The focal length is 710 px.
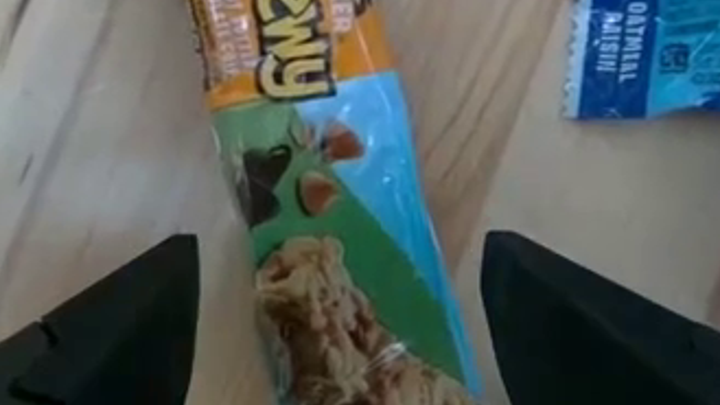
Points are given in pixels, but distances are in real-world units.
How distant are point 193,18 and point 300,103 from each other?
2.4cm

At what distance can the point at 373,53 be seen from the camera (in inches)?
4.61

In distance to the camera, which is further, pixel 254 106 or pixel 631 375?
pixel 254 106

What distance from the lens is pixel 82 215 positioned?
0.418ft

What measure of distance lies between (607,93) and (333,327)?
0.06 metres

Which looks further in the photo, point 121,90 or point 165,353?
point 121,90

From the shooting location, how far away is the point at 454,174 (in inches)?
5.20

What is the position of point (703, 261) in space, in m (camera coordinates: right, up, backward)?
(0.061, -0.010, -0.135)

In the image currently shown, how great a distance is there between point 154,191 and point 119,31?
3.1 centimetres

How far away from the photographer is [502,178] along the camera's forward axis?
0.13 m

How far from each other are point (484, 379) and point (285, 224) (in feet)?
0.15

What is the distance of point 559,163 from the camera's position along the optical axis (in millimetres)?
133

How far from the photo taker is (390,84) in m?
0.12

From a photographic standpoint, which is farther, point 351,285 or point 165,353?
point 351,285

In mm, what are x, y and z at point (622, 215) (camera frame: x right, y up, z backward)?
(47, -2, -134)

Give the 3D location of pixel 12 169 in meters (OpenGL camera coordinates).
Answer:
(-0.065, 0.006, -0.126)

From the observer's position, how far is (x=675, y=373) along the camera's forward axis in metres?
0.07

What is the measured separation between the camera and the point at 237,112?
0.12 m

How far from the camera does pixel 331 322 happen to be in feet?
0.38

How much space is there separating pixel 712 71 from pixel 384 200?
2.36 inches

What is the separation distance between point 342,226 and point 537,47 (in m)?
0.05
